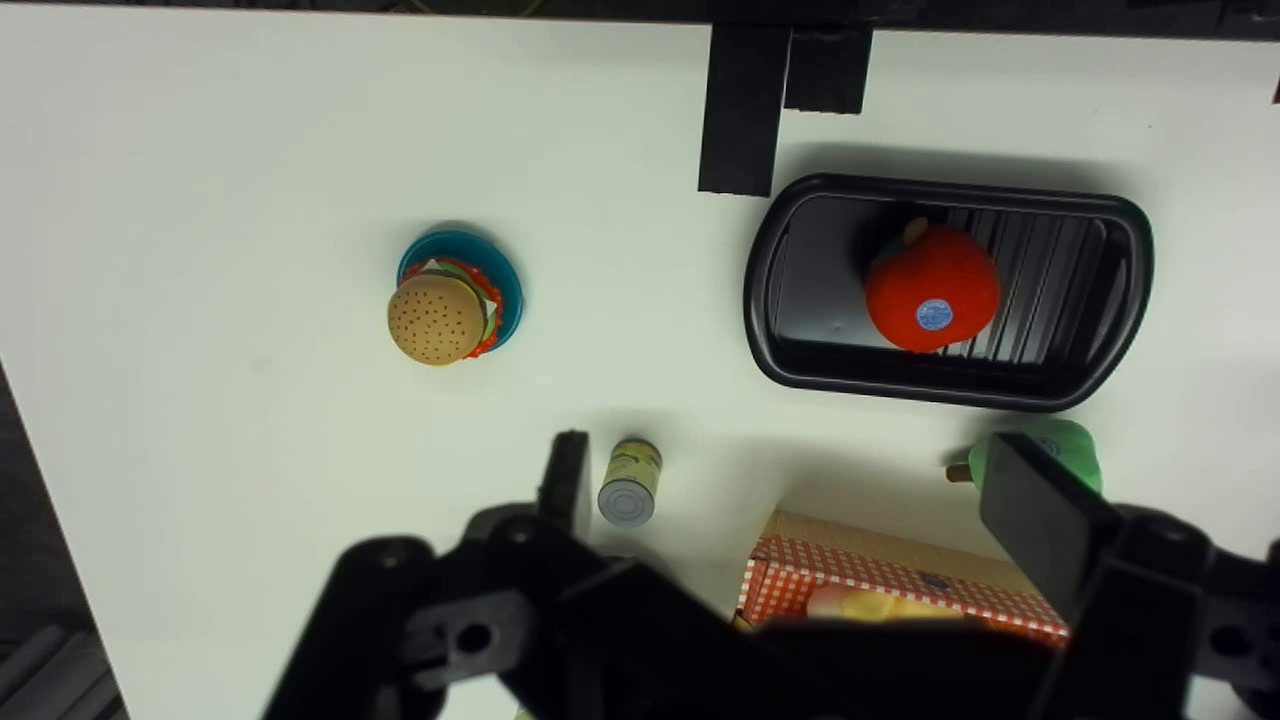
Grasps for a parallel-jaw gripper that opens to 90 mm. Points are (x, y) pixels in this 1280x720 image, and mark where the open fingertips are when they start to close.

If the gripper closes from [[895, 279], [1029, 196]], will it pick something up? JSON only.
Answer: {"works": false, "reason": "finger_hits_object"}

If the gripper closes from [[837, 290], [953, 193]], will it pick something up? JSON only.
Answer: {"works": false, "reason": "slips"}

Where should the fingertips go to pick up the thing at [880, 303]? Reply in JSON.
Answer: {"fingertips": [[868, 330], [994, 249]]}

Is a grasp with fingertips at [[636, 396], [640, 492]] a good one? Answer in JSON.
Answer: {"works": false, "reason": "finger_hits_object"}

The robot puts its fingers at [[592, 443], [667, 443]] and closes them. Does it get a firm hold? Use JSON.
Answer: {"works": false, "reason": "slips"}

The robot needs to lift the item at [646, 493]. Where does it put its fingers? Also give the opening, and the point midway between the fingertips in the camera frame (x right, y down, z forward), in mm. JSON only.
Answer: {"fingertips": [[597, 481], [671, 481]], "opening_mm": 58, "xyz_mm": [-7, 94, 576]}

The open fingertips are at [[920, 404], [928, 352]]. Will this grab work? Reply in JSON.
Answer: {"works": true}

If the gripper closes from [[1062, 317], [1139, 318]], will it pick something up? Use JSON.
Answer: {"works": true}

